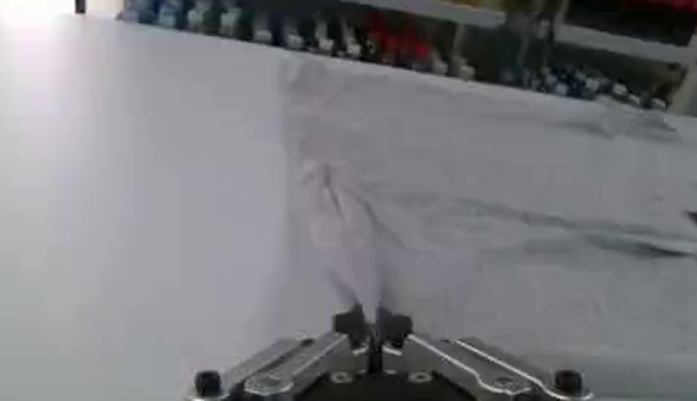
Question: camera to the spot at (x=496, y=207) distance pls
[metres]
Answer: Approximately 0.329 m.

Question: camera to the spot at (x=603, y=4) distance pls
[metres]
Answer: Approximately 1.313 m.

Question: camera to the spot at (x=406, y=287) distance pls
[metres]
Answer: Approximately 0.247 m.

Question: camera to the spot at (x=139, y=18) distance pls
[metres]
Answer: Approximately 1.194 m.

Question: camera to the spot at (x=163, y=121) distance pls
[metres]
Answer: Approximately 0.345 m.

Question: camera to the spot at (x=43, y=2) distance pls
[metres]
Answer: Approximately 1.726 m.

